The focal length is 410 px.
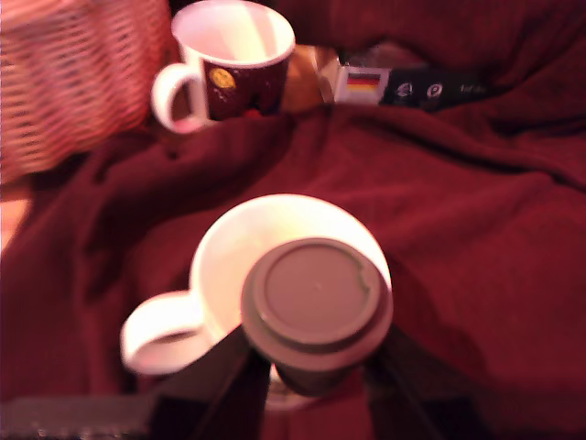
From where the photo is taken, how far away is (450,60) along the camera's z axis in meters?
0.307

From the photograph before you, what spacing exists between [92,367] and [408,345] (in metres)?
0.166

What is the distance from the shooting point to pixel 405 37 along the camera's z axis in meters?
0.291

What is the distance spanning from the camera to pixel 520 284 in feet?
0.905

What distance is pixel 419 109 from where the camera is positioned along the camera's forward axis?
1.184 feet

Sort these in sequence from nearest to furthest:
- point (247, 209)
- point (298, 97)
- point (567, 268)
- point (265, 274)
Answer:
point (265, 274) < point (247, 209) < point (567, 268) < point (298, 97)

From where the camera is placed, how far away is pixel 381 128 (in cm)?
34.7

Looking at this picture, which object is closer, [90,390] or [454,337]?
[90,390]

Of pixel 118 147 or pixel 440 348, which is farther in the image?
pixel 118 147

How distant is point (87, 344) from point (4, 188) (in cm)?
14.3

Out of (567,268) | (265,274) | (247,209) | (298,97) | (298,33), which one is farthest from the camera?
(298,97)

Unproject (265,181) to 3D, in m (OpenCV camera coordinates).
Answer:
(-0.022, -0.031, 0.301)

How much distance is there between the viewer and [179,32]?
282 millimetres

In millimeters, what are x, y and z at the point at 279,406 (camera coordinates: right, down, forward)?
(-8, 93, 212)

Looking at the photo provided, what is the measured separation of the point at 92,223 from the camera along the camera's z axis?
0.754 feet

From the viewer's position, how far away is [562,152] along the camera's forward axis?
35.2 centimetres

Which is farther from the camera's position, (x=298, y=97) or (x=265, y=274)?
(x=298, y=97)

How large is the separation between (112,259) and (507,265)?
0.254 metres

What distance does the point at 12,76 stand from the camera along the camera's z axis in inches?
8.53

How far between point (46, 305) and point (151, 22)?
0.624 ft

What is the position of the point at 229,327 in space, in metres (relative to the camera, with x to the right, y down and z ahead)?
(-0.026, 0.041, 0.163)

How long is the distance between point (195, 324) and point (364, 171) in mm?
199

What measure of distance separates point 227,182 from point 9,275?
136mm
